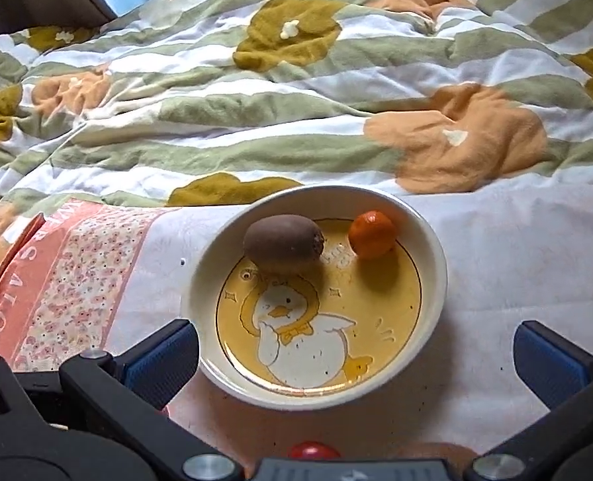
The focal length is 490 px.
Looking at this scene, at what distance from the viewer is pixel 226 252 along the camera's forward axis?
1.361 feet

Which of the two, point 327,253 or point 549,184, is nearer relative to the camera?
point 327,253

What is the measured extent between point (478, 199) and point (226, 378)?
259mm

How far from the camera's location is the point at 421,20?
3.002ft

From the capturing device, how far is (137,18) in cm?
135.2

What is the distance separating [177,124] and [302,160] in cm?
30.6

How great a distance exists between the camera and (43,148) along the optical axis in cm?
103.6

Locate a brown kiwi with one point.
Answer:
(283, 242)

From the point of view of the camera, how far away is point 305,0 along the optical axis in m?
1.004

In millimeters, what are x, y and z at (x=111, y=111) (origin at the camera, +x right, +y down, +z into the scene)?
(-415, -278, 1014)

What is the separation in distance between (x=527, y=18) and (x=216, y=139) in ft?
2.266

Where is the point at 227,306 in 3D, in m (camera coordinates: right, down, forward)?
(-0.056, 0.053, 0.397)

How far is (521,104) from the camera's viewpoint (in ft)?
2.291

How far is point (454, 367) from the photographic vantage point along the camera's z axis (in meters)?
0.322

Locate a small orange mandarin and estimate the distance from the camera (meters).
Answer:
[372,234], 0.371 meters

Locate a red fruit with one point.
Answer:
(312, 450)

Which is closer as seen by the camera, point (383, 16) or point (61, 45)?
point (383, 16)

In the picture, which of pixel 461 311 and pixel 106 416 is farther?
pixel 461 311

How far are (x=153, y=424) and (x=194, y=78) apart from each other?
102.9 cm

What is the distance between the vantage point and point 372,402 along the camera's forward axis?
0.322 metres
